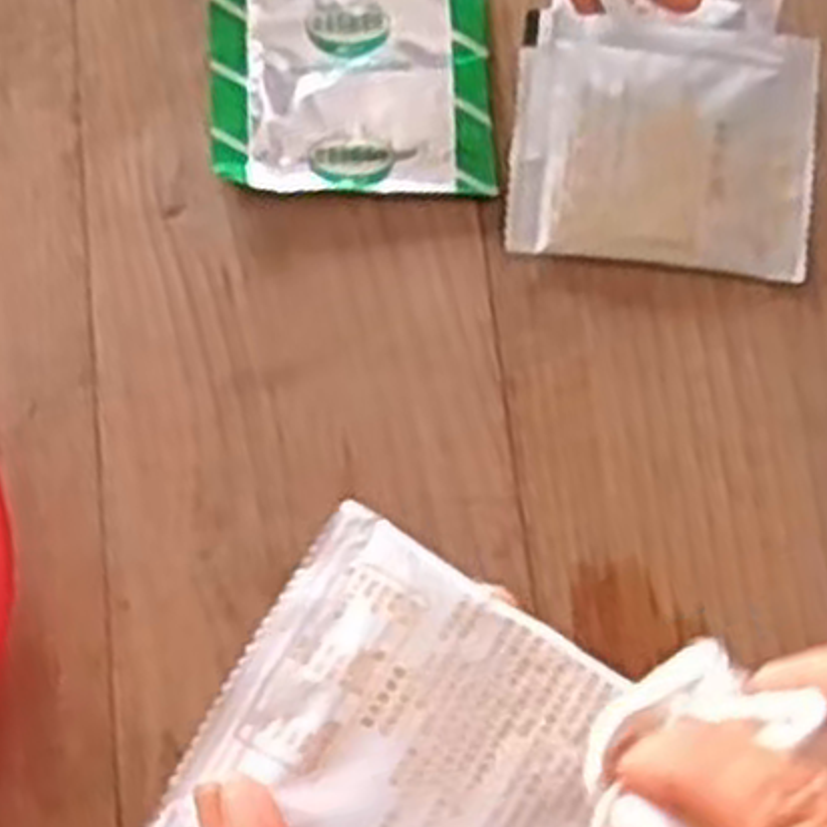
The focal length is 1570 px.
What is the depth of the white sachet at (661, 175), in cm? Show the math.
Edge pixels: (508, 159), (815, 159)
Physical size ≈ 8.0 cm
Size in pixels = 815 - 508 = 307 px
Depth = focal length × physical size / size in pixels = 1570 × 8.0 / 307 = 40.9 cm
